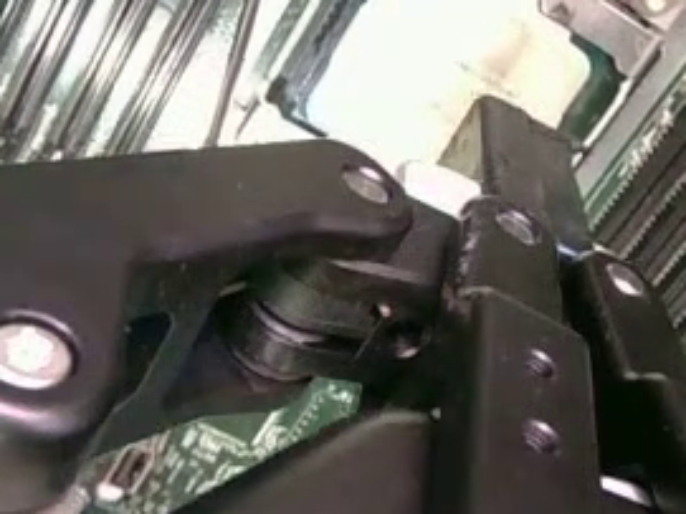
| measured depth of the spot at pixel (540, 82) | 0.188 metres |
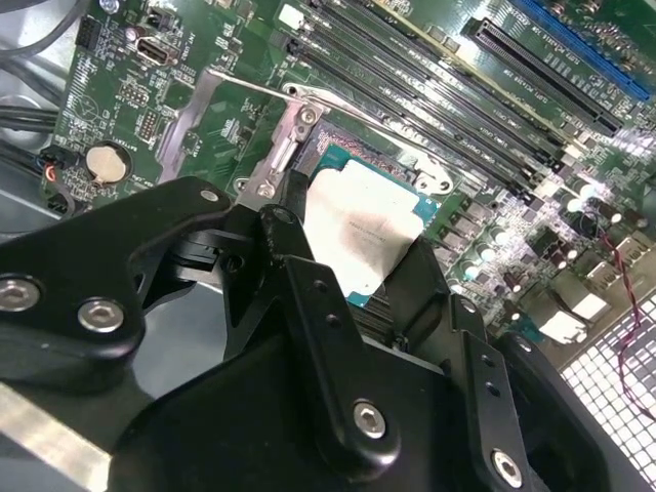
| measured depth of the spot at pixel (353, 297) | 0.159 metres |
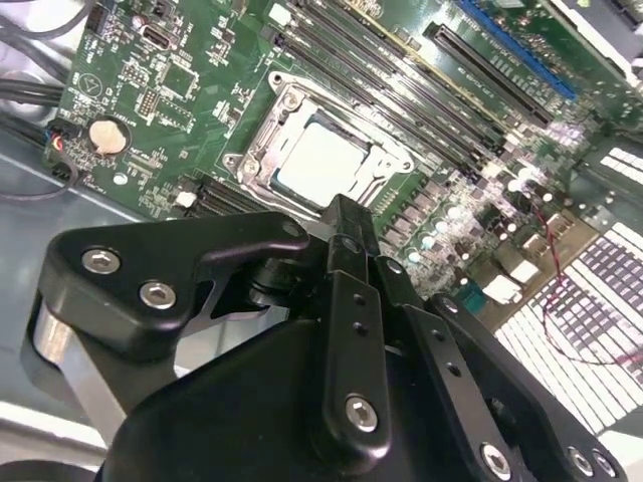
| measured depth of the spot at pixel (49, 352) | 0.073 metres |
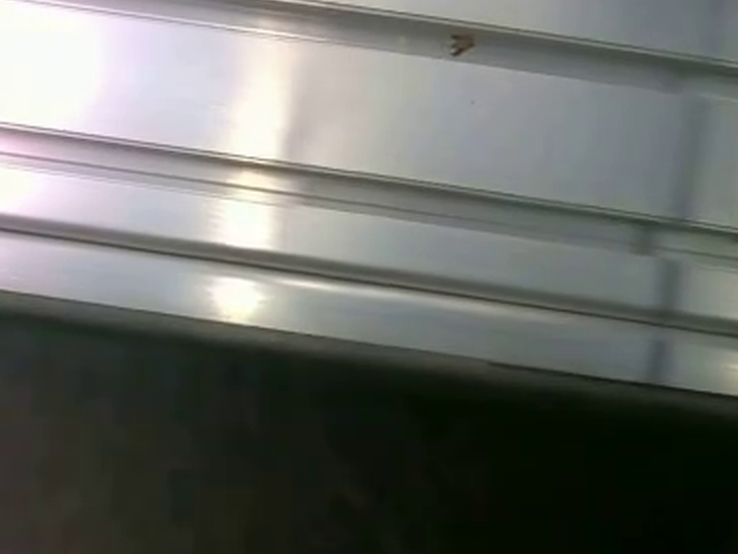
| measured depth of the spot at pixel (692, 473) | 0.177 metres |
